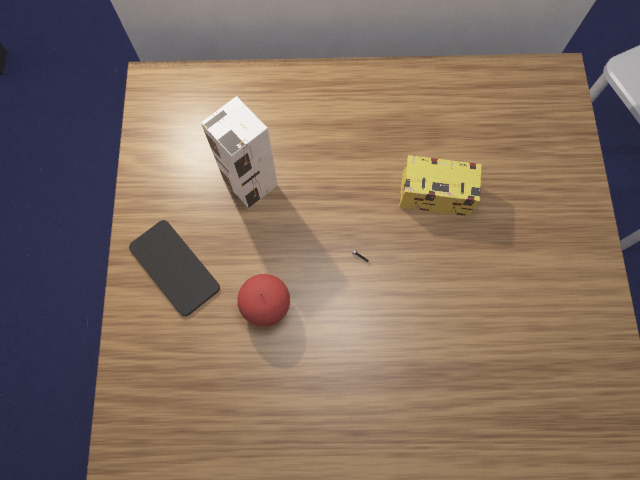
- dist the phone @ [174, 268] to the box @ [440, 185]?
- 454 mm
- Camera distance of point [228, 191]?
- 959 mm
- What's the distance from my viewpoint to point [259, 182]?
- 897 mm
- Work out how far point [457, 172] is from point [257, 298].
- 379 mm
- What's the camera's distance to the box @ [440, 185]?
- 888 mm
- Tell me the distance between the camera and the phone @ [174, 268].
- 907 mm
- What's the as-the-crow-flies distance from point [259, 182] to point [228, 191]?
- 87 mm
- When you look at this photo, can you tell me which of the two, point [290, 63] or point [257, 298], is positioned farther away from the camera that took it?
- point [290, 63]
